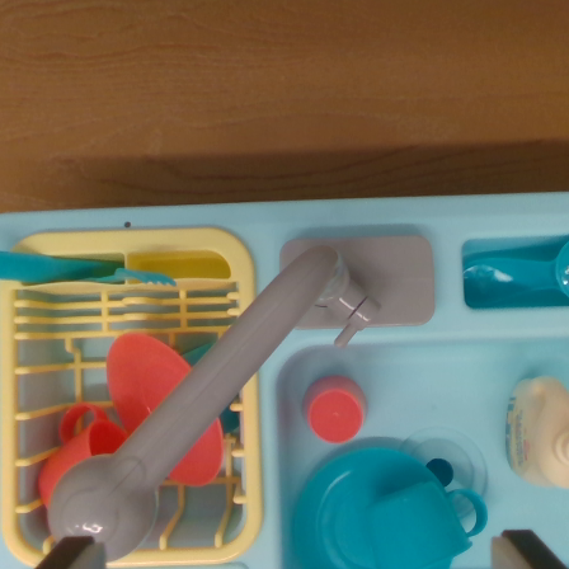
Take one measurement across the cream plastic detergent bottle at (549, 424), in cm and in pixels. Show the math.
Real size ≈ 6.1 cm
Edge pixels: (549, 377), (549, 487)
Size in the image = 487 − 377 = 110 px
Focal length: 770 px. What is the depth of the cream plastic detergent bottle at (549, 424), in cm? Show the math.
Distance from the camera = focal length × real size ÷ size in the image = 770 × 6.1 ÷ 110 = 42.7 cm
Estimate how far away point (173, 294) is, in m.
0.466
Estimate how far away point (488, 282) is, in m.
0.461
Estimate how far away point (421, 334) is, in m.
0.428
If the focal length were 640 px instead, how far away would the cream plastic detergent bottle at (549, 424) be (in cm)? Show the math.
Distance from the camera = focal length × real size ÷ size in the image = 640 × 6.1 ÷ 110 = 35.5 cm
